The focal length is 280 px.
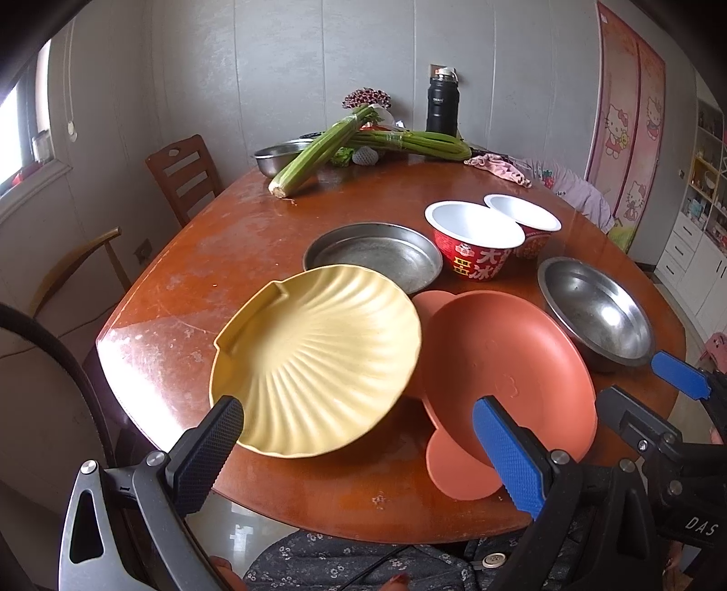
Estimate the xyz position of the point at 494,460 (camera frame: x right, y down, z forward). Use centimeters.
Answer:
(4.9, 5.2, 8.4)

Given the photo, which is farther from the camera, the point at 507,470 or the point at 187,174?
the point at 187,174

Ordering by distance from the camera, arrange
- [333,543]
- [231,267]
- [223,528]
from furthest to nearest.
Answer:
[223,528]
[231,267]
[333,543]

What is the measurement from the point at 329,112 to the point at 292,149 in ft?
2.055

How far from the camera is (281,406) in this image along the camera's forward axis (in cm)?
17.1

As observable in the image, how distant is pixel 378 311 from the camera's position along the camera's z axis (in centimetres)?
19.9

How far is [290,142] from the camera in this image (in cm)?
68.5

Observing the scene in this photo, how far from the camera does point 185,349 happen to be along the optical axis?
0.218m

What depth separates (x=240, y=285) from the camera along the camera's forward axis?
281 mm

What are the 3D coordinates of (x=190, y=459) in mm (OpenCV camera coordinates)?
(-51, 42, 65)

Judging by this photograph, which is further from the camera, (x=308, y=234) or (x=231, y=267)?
(x=308, y=234)

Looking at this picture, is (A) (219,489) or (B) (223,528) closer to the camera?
(A) (219,489)

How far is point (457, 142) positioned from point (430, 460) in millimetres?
815

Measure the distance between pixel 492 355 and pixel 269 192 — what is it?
0.500 m

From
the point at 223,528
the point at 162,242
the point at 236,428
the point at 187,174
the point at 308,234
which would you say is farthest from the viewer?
the point at 162,242

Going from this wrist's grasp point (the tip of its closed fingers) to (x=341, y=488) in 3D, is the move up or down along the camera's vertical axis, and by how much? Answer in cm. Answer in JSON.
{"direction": "down", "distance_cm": 6.4}

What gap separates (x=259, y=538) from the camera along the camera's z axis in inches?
23.29

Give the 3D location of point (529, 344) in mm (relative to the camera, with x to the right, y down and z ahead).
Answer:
(139, 21, 199)

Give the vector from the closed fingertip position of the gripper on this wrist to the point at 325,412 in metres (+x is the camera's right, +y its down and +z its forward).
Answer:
(-0.021, 0.023, 0.032)

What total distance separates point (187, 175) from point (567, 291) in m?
1.326

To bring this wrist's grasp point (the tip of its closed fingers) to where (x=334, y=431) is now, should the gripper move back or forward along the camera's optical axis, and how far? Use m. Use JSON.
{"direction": "forward", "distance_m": 0.020}

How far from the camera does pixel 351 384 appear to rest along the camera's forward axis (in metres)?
0.175

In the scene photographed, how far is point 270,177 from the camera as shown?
571 mm

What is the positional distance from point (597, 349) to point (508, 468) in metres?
0.149

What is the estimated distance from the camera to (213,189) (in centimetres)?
112.9

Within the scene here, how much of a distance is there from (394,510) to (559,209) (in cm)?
64.3

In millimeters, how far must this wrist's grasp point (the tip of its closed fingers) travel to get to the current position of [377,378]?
42
